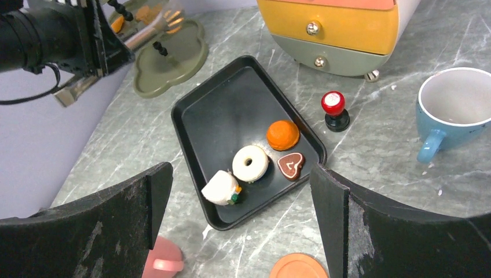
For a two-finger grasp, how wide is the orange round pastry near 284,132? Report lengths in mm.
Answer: 61 millimeters.
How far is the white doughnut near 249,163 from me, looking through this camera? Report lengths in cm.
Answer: 47 centimeters.
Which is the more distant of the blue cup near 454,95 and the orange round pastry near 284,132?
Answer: The orange round pastry.
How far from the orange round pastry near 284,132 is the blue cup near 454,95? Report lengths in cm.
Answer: 25 centimeters.
